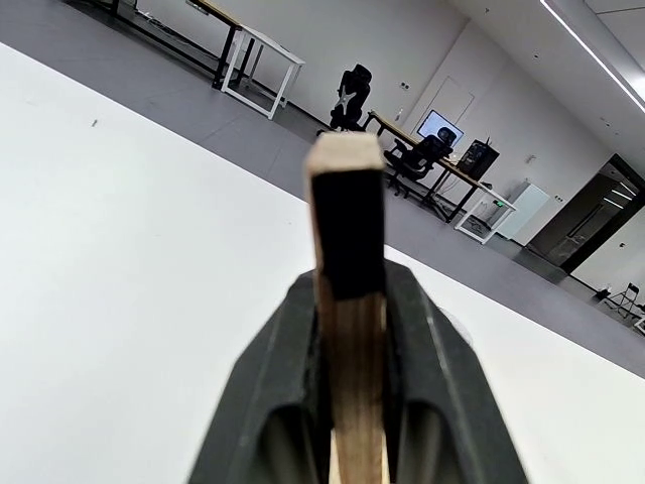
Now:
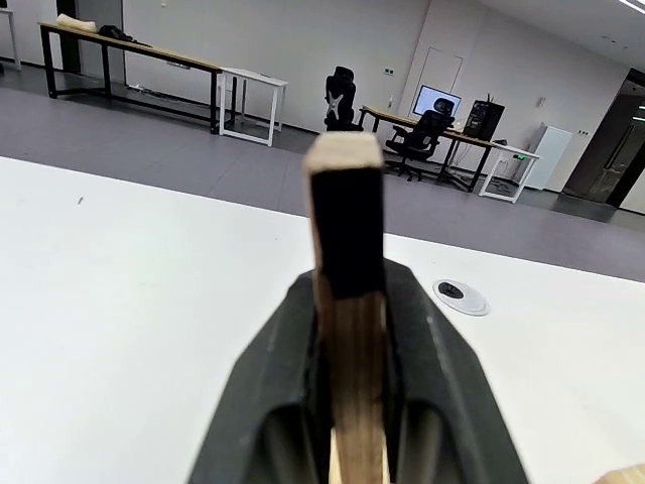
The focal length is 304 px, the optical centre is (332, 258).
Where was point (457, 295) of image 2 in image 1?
hidden
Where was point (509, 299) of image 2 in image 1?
[484, 342]
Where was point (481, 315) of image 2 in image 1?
hidden
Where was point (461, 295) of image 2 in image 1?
hidden
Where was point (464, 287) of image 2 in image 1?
hidden
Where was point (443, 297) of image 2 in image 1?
hidden
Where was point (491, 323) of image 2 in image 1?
hidden
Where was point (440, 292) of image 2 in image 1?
hidden
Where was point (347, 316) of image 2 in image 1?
on the gripper
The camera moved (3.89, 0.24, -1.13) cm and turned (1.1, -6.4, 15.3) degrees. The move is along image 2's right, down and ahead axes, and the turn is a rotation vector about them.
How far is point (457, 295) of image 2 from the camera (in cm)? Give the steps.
Same point in image 1: hidden, so can't triangulate
Depth ≈ 33.3 cm
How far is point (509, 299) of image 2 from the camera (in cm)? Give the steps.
Same point in image 1: (484, 342)
Lens distortion: small
Corrected for the turn = (484, 342) rotated by (-1.1, 6.4, -15.3) degrees = (549, 303)
Disparity in x = 549 - 509 = 40 px
Pixels from centre = 549 - 332 = 217 px
Depth = (focal length × move right - pixels from centre × move ahead) / disparity = (304 × 3.89 - 217 × (-1.13)) / 40 = (1182.56 - (-245.21)) / 40 = 1427.77 / 40 = 35.7 cm
